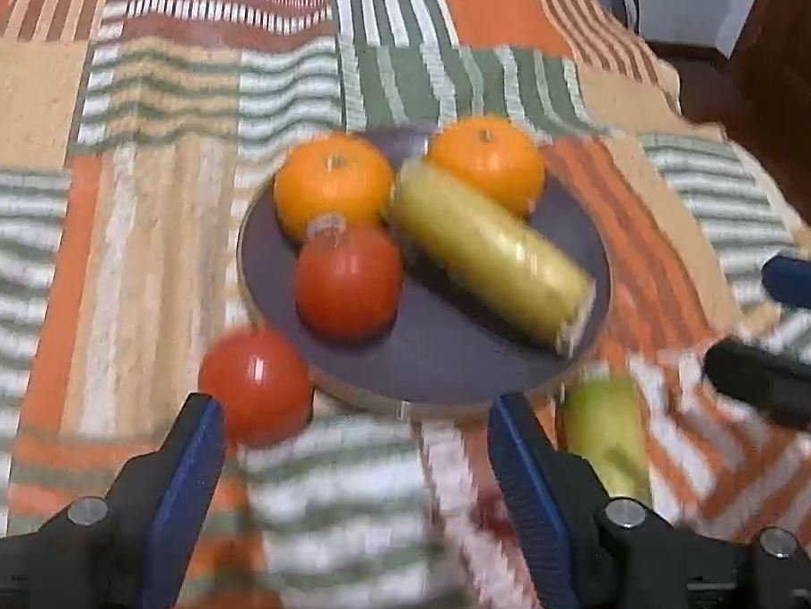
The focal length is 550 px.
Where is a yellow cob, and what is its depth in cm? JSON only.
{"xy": [493, 254], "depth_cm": 23.7}
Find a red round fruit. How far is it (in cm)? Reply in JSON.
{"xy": [348, 280], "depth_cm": 23.0}
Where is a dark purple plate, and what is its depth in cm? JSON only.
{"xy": [448, 354], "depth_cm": 25.1}
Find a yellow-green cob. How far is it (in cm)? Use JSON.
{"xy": [606, 438], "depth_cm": 19.1}
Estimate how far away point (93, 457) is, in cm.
21.0
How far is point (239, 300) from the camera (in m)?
0.26
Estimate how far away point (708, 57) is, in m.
1.83
